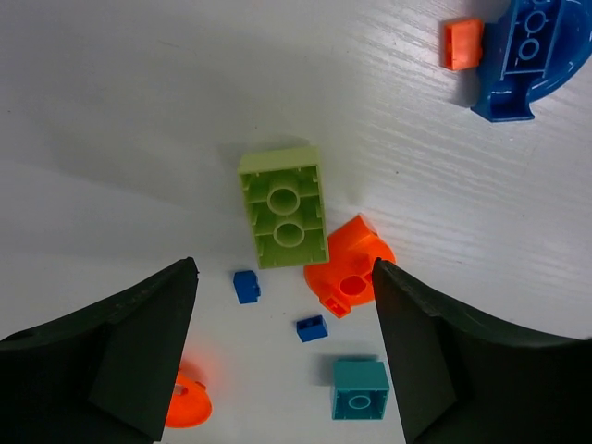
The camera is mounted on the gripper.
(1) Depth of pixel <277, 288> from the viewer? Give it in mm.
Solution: 196 mm
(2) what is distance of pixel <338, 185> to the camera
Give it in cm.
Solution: 16.5 cm
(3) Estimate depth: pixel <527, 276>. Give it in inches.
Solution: 7.6 in
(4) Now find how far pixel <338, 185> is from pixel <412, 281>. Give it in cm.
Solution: 6.5 cm
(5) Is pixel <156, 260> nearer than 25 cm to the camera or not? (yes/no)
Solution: yes
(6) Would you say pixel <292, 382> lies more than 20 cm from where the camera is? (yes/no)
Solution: yes
